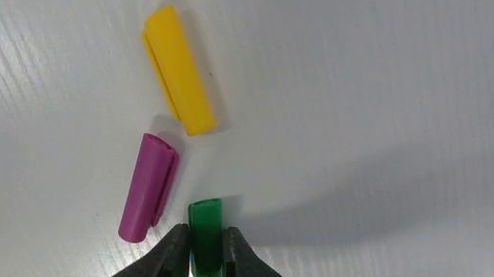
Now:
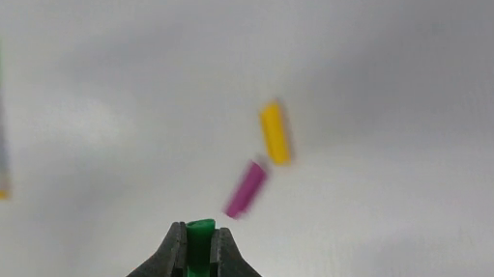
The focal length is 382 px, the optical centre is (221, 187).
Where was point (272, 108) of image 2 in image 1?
[166, 20]
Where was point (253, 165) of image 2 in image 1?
[151, 142]
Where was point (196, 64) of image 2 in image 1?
out of view
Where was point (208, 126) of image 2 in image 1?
[49, 74]
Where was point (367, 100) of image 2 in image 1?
out of view
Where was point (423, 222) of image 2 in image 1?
[462, 201]
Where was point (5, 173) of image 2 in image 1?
out of view
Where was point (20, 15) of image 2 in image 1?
out of view
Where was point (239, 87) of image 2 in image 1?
out of view
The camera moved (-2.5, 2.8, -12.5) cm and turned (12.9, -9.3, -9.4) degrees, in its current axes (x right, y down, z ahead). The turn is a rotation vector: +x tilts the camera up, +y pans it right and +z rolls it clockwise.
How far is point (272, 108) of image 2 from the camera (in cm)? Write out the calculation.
Match in image 1: (166, 20)
Lens distortion: small
With the camera's turn undone = (166, 20) rotated by (-12.9, 9.3, 9.4) degrees = (249, 114)
Disparity in x = 249 − 272 = -23 px
Pixels from centre = 249 − 221 = 28 px
Depth = (focal length × move right − pixels from centre × move ahead) ÷ disparity = (382 × (-2.5) − 28 × (-12.5)) ÷ (-23) = (-955 − (-350)) ÷ (-23) = -605 ÷ (-23) = 26.3 cm
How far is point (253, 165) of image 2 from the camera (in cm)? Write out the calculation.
Match in image 1: (151, 142)
Lens distortion: small
With the camera's turn undone = (151, 142) rotated by (-12.9, 9.3, 9.4) degrees = (215, 223)
Disparity in y = 223 − 165 = 58 px
Pixels from centre = 223 − 187 = 36 px
Depth = (focal length × move down − pixels from centre × move ahead) ÷ disparity = (382 × 2.8 − 36 × (-12.5)) ÷ 58 = (1069.6 − (-450)) ÷ 58 = 1519.6 ÷ 58 = 26.2 cm
